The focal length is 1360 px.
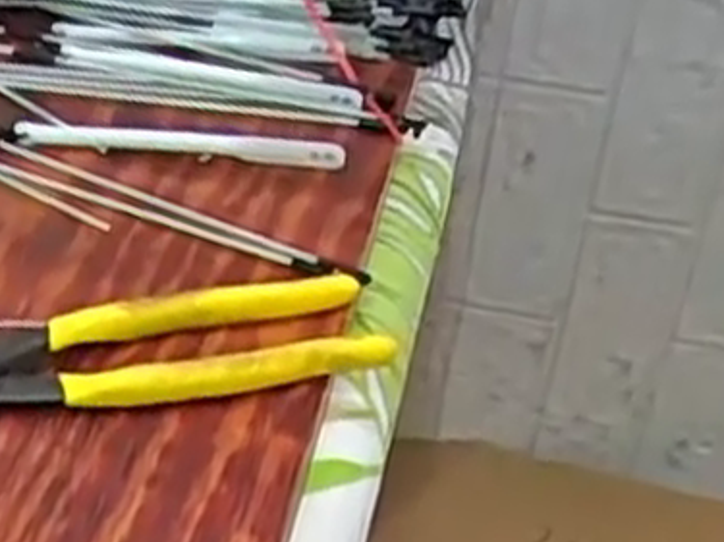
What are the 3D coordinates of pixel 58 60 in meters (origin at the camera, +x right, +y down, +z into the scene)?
(-0.148, -0.103, 0.651)

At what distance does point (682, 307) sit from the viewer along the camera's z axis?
1143mm

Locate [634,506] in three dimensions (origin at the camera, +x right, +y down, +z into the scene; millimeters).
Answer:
(217, 191, 1176)

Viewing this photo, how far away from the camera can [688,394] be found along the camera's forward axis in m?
1.182

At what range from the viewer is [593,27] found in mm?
1015

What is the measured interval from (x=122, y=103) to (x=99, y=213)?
91mm

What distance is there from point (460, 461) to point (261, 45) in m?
0.617

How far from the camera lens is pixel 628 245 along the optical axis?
3.670ft

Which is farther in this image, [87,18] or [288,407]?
[87,18]

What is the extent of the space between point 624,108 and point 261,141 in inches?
20.45

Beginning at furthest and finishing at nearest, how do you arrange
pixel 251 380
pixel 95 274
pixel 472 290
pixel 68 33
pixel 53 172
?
pixel 472 290
pixel 68 33
pixel 53 172
pixel 95 274
pixel 251 380

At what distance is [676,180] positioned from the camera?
108.4cm

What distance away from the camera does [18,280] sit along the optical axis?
512 millimetres

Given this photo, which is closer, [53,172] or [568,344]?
[53,172]

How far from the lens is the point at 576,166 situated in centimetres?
108.4

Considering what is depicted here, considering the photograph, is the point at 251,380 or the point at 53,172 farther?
the point at 53,172

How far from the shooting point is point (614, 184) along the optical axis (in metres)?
1.091

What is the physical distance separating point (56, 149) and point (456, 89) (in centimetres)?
23.1

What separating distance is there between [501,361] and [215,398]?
74.1 centimetres

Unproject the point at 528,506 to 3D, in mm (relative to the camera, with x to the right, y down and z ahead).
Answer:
(128, 186, 1134)

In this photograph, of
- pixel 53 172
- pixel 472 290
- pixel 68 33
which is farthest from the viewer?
pixel 472 290

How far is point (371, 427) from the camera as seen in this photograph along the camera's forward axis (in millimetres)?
503

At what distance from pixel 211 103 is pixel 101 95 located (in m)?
0.052
